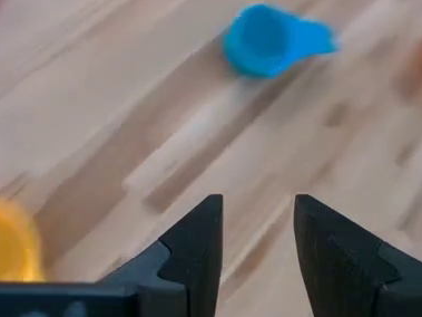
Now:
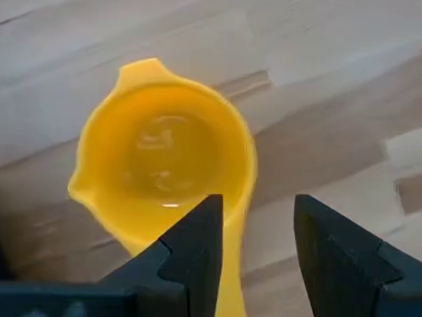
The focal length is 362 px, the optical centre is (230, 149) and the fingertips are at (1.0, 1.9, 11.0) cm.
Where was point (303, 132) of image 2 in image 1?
[68, 198]
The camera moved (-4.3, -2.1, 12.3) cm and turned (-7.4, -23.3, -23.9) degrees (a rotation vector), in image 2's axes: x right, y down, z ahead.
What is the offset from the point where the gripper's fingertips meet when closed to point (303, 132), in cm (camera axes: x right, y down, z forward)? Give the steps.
In image 1: (68, 198)
Lens distortion: small
With the camera's turn undone = (68, 198) rotated by (7.4, 23.3, 23.9) degrees = (225, 115)
Shift in x = 225 − 303 = -78 px
Pixels from centre = 225 − 230 = -5 px
Depth = (focal length × move right − pixels from centre × move ahead) / shift = (362 × (-4.3) − (-5) × 12.3) / (-78) = (-1556.6 − (-61.5)) / (-78) = -1495.1 / (-78) = 19.2 cm
Right of the camera = (x − centre x) × depth / focal length = (303 − 230) × 19.2 / 362 = 3.9 cm
Down from the camera = (y − centre y) × depth / focal length = (132 − 149) × 19.2 / 362 = -0.9 cm
Offset = (right, down, depth) − fingertips = (3.9, -0.9, 19.2) − (1.0, 1.9, 11.0) = (2.9, -2.8, 8.2) cm
Between the fingers? no
